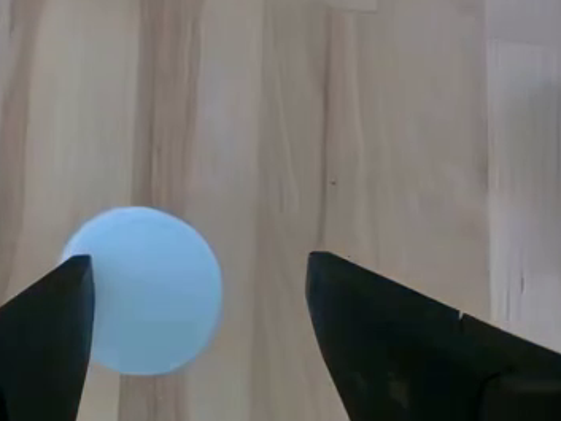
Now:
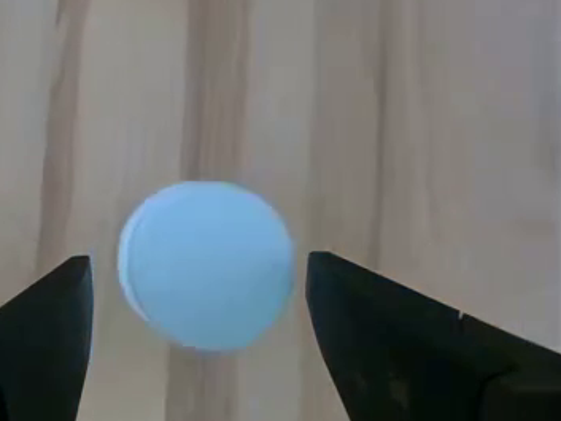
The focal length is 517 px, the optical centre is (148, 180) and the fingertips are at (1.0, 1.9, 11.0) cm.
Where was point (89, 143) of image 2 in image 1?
[41, 154]
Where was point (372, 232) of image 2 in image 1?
[317, 238]
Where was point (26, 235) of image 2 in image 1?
out of view
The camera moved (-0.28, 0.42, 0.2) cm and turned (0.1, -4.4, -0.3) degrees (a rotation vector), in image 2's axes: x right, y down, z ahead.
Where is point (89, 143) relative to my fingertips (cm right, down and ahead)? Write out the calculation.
Match in image 1: (41, 154)
Lens distortion: small
Without the rotation = (41, 154) rotated by (-0.1, 4.4, 0.3) degrees = (82, 155)
Disparity in y = 155 - 143 = 12 px
Pixels from centre = 155 - 180 = -25 px
Depth = (focal length · move down - pixels from centre · move ahead) / disparity = (517 · 0.42 - (-25) · 0.2) / 12 = (217.14 - (-5)) / 12 = 222.14 / 12 = 18.5 cm
Right of the camera = (x - centre x) · depth / focal length = (89 - 148) · 18.5 / 517 = -2.1 cm
Down from the camera = (y - centre y) · depth / focal length = (143 - 180) · 18.5 / 517 = -1.3 cm
Offset = (right, down, depth) - fingertips = (-2.1, -1.3, 18.5) - (1.0, 1.9, 11.0) = (-3.1, -3.2, 7.5) cm
Is that point where the fingertips would close? no
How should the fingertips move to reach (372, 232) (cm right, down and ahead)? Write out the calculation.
Match in image 1: (317, 238)
Lens distortion: small
Without the rotation = (317, 238) rotated by (-0.1, 4.4, 0.3) degrees = (362, 242)
Disparity in x = 362 - 372 = -10 px
Pixels from centre = 362 - 148 = 214 px
Depth = (focal length · move right - pixels from centre · move ahead) / disparity = (517 · (-0.28) - 214 · 0.2) / (-10) = (-144.76 - 42.8) / (-10) = -187.56 / (-10) = 18.8 cm
Right of the camera = (x - centre x) · depth / focal length = (372 - 148) · 18.8 / 517 = 8.1 cm
Down from the camera = (y - centre y) · depth / focal length = (232 - 180) · 18.8 / 517 = 1.9 cm
Offset = (right, down, depth) - fingertips = (8.1, 1.9, 18.8) - (1.0, 1.9, 11.0) = (7.1, 0.0, 7.8) cm
Is that point where the fingertips would close? no
